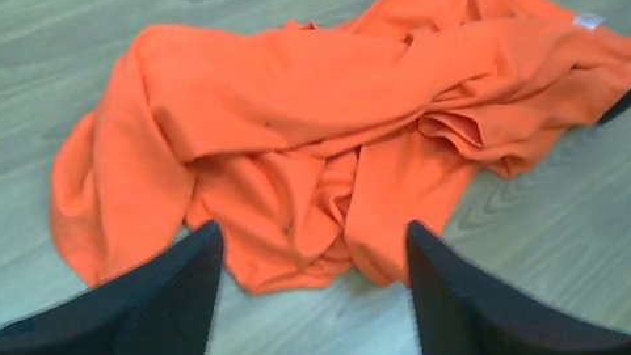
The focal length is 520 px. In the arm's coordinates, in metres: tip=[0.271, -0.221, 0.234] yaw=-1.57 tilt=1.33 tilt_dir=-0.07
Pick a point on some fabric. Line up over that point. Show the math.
Fabric: at (312, 139)
Spot straight below the gripper: (230, 327)
Offset right in the picture: about 0.043 m
Offset up in the picture: about 0.124 m
Picture right, in the arm's axes = (cos(yaw), sin(yaw)) = (cos(-1.57), sin(-1.57)) = (0.001, -1.000)
Picture up, in the arm's axes = (-sin(yaw), cos(yaw)) = (1.000, 0.001)
Move = offset right * picture right + offset up * picture up = 0.043 * (0.001, -1.000) + 0.124 * (1.000, 0.001) = (0.124, -0.043) m
Goal = tip + move = (0.271, -0.221) + (0.124, -0.043) = (0.395, -0.264) m
Distance to move = sqrt(0.124^2 + (-0.043)^2) = 0.131 m
Lined up already (within 0.02 m)? 0.131 >= 0.02, so no
